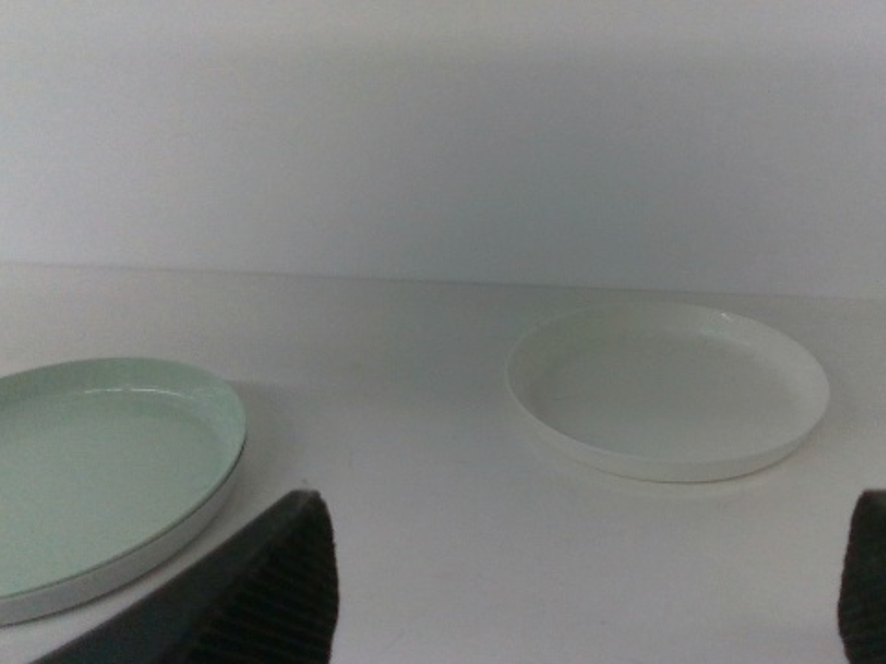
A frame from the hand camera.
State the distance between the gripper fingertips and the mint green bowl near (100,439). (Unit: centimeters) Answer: I'd put it at 40.4 centimeters.
